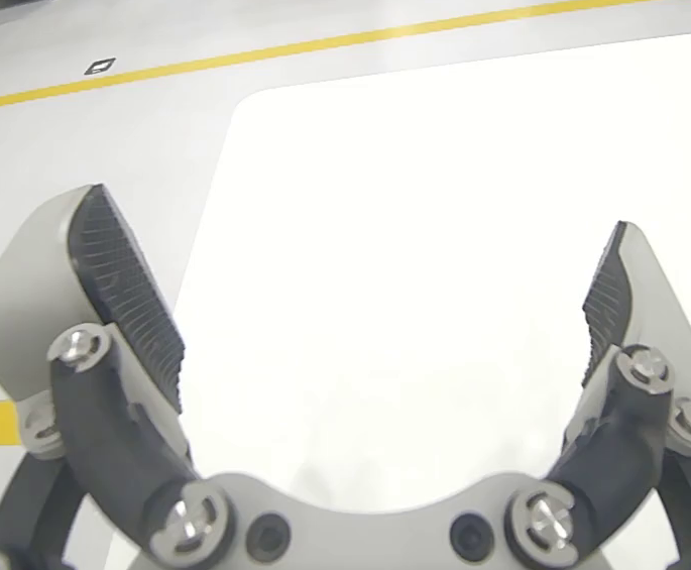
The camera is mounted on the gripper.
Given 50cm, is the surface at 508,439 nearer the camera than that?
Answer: yep
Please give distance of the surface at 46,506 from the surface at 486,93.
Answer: 39.7cm
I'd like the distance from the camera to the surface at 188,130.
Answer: 175.0cm
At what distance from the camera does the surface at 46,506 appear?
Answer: 8.4cm
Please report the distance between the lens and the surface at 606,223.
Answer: 28.9cm
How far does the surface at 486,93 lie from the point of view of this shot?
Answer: 38.5cm
